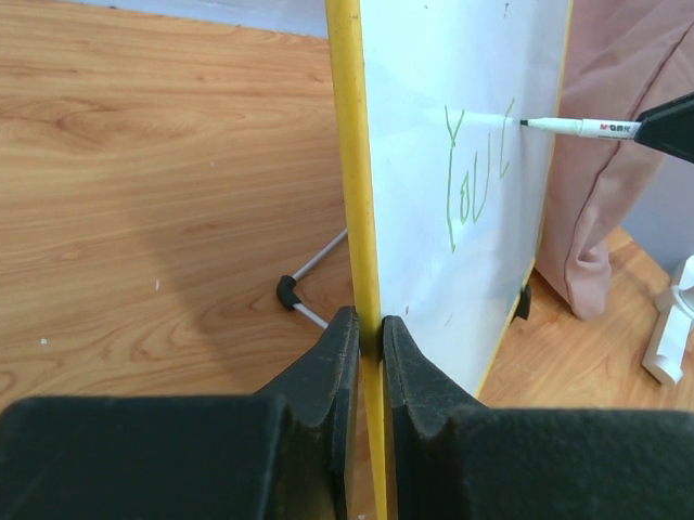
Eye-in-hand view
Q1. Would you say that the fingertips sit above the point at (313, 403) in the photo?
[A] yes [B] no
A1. A

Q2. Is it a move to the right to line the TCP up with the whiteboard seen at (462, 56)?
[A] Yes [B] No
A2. A

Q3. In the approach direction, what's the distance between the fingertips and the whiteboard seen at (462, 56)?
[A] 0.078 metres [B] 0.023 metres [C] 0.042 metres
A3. A

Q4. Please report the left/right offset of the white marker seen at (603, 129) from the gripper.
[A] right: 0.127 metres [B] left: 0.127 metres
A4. A

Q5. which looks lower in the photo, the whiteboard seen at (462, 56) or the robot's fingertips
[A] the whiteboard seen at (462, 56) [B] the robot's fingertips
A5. B

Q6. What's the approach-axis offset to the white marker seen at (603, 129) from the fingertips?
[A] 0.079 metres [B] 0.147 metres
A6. B

